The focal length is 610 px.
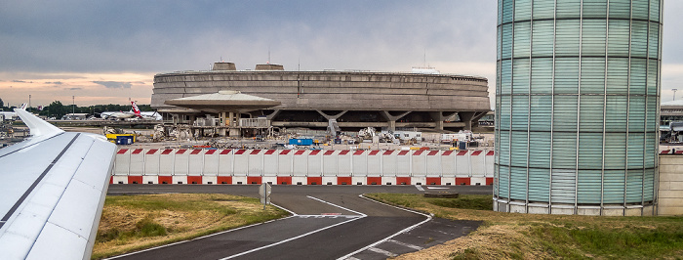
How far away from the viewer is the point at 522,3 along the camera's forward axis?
101 feet

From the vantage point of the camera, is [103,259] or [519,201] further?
[519,201]

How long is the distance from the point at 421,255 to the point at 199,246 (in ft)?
23.9

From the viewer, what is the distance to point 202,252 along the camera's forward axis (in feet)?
62.9

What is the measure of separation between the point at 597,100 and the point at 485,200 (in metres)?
9.33

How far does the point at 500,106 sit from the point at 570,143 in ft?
13.4

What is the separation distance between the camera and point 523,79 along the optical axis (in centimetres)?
3077

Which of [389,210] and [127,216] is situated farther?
[389,210]

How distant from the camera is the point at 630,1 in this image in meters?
29.7

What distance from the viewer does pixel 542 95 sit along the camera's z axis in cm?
3027

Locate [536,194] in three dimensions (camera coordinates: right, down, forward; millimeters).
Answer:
(9823, 3225, 30797)

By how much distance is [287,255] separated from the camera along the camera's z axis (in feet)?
62.4

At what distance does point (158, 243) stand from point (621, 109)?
73.4 ft

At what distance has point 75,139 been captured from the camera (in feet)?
72.4

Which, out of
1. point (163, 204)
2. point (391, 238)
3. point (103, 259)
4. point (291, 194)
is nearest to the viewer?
point (103, 259)

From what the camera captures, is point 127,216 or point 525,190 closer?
point 127,216

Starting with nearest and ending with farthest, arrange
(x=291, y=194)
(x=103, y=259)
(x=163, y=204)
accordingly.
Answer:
(x=103, y=259)
(x=163, y=204)
(x=291, y=194)

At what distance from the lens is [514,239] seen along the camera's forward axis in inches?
851

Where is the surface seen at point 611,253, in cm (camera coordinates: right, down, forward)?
(992, 454, 2244)

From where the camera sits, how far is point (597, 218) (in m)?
28.3

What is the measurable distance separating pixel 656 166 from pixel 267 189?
1992 centimetres

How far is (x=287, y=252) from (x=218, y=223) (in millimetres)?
6968

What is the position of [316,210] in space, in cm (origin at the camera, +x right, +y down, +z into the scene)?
(-124, 400, 3033)
